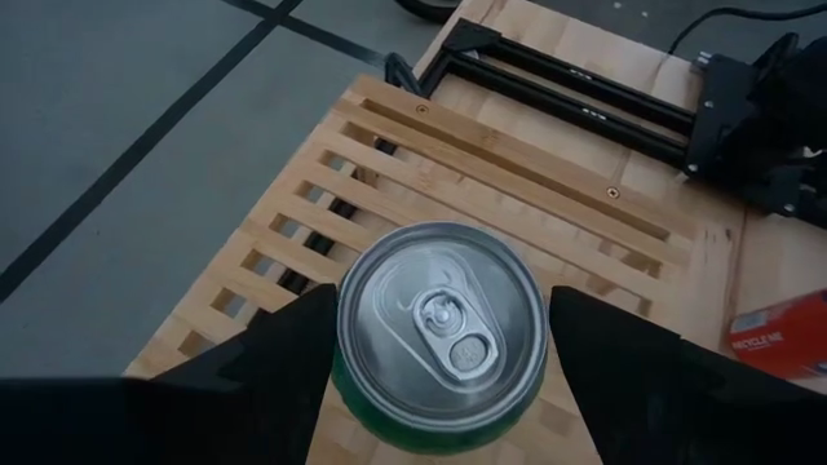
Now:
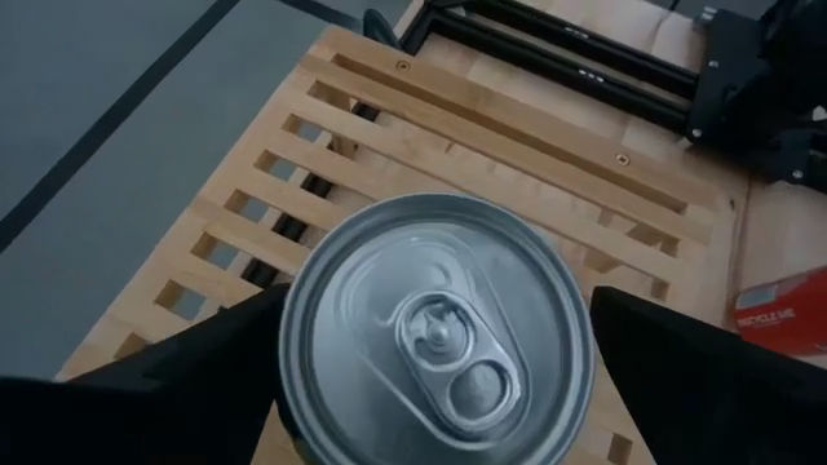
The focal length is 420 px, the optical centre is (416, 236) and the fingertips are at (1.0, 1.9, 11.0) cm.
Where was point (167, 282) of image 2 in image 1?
[221, 289]
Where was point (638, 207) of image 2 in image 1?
[626, 234]
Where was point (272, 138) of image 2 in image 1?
[309, 171]
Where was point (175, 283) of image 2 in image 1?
[227, 290]
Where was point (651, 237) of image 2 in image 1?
[638, 261]
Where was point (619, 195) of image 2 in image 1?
[609, 224]
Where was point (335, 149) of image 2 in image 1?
[358, 177]
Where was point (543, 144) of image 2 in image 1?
[543, 178]
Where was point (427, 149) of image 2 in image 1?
[441, 180]
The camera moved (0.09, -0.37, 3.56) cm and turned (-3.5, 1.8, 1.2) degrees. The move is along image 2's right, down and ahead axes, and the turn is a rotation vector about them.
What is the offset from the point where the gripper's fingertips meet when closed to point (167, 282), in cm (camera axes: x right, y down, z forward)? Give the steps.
Match in image 1: (221, 289)
Lens distortion: small
Without the rotation = (221, 289) rotated by (3.5, -1.8, -1.2) degrees = (207, 268)
Parallax in x = 207 - 167 = 40 px
Pixels from centre = 207 - 416 = -209 px
Depth = (focal length * move right - pixels from centre * move ahead) / parallax = (420 * 0.09 - (-209) * 3.56) / 40 = (37.8 - (-744.04)) / 40 = 781.84 / 40 = 19.5 cm
Right of the camera = (x - centre x) * depth / focal length = (167 - 416) * 19.5 / 420 = -11.6 cm
Down from the camera = (y - centre y) * depth / focal length = (282 - 236) * 19.5 / 420 = 2.1 cm
From the fingertips = (right, down, depth) - fingertips = (-11.6, 2.1, 19.5) - (1.0, 1.9, 11.0) = (-12.6, 0.2, 8.5) cm
Would closing now pinch that exact spot? no
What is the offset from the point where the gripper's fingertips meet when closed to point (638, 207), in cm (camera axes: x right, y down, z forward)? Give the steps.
Match in image 1: (626, 234)
Lens distortion: small
Without the rotation = (626, 234) rotated by (3.5, -1.8, -1.2) degrees = (610, 204)
Parallax in x = 610 - 638 = -28 px
Pixels from centre = 610 - 416 = 194 px
Depth = (focal length * move right - pixels from centre * move ahead) / parallax = (420 * 0.09 - 194 * 3.56) / (-28) = (37.8 - 690.64) / (-28) = -652.84 / (-28) = 23.3 cm
Right of the camera: about 12.5 cm
Down from the camera: about -1.7 cm
From the fingertips = (right, down, depth) - fingertips = (12.5, -1.7, 23.3) - (1.0, 1.9, 11.0) = (11.5, -3.6, 12.3) cm
Would closing now pinch that exact spot? no
